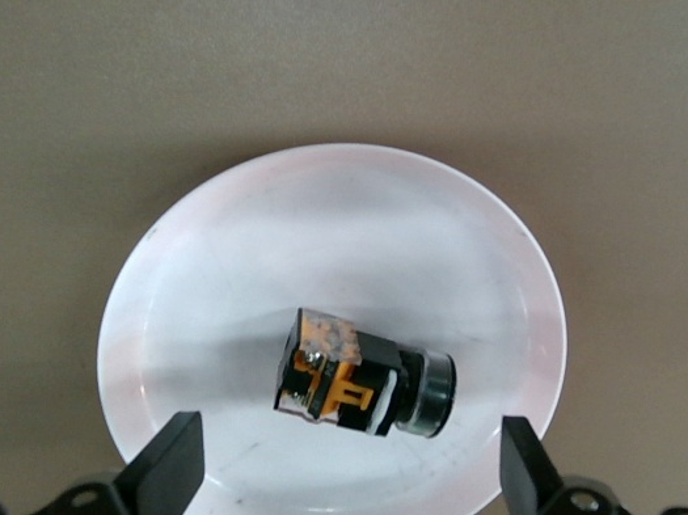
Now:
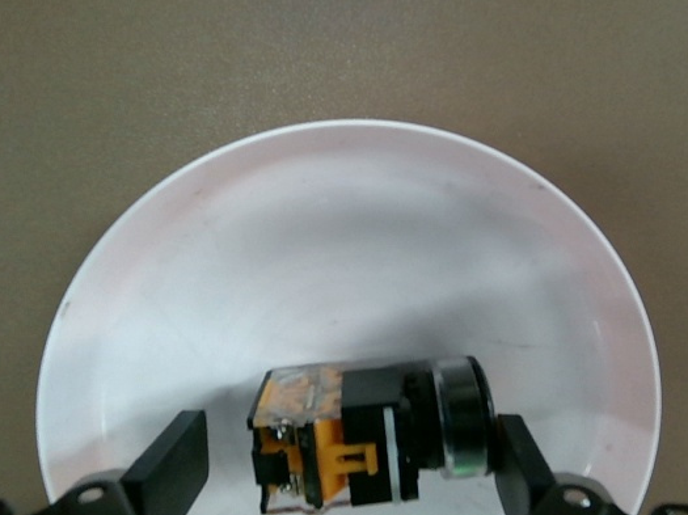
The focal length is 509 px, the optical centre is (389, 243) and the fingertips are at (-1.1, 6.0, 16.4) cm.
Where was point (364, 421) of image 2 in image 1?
[374, 373]
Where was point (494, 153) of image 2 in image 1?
[498, 201]
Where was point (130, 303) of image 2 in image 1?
[190, 236]
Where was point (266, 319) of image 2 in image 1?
[292, 273]
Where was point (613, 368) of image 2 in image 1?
[532, 369]
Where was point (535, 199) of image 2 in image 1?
[516, 242]
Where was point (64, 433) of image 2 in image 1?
[119, 326]
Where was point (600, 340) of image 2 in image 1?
[529, 349]
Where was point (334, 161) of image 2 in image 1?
[379, 173]
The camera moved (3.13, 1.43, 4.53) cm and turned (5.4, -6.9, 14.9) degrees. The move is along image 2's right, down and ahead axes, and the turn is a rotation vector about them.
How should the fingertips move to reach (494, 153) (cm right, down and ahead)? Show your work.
Match in image 1: (498, 201)
Lens distortion: small
Corrected for the turn = (498, 201) rotated by (-5.4, 6.9, -14.9) degrees = (554, 213)
Parallax in x = 554 - 494 = 60 px
Pixels from centre = 554 - 389 = 165 px
Depth = (focal length · move right - pixels from centre · move ahead) / parallax = (509 · 3.13 - 165 · 4.53) / 60 = (1593.17 - 747.45) / 60 = 845.72 / 60 = 14.1 cm
Right of the camera = (x - centre x) · depth / focal length = (494 - 389) · 14.1 / 509 = 2.9 cm
Down from the camera = (y - centre y) · depth / focal length = (153 - 243) · 14.1 / 509 = -2.5 cm
Offset = (right, down, depth) - fingertips = (2.9, -2.5, 14.1) - (-1.1, 6.0, 16.4) = (4.0, -8.5, -2.3) cm
Between the fingers? no
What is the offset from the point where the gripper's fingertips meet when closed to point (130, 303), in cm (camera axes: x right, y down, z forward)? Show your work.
Match in image 1: (190, 236)
Lens distortion: small
Corrected for the turn = (190, 236) rotated by (-5.4, 6.9, -14.9) degrees = (267, 325)
Parallax in x = 267 - 130 = 137 px
Pixels from centre = 267 - 389 = -122 px
Depth = (focal length · move right - pixels from centre · move ahead) / parallax = (509 · 3.13 - (-122) · 4.53) / 137 = (1593.17 - (-552.66)) / 137 = 2145.83 / 137 = 15.7 cm
Right of the camera = (x - centre x) · depth / focal length = (130 - 389) · 15.7 / 509 = -8.0 cm
Down from the camera = (y - centre y) · depth / focal length = (303 - 243) · 15.7 / 509 = 1.9 cm
Offset = (right, down, depth) - fingertips = (-8.0, 1.9, 15.7) - (-1.1, 6.0, 16.4) = (-6.9, -4.1, -0.7) cm
Between the fingers? no
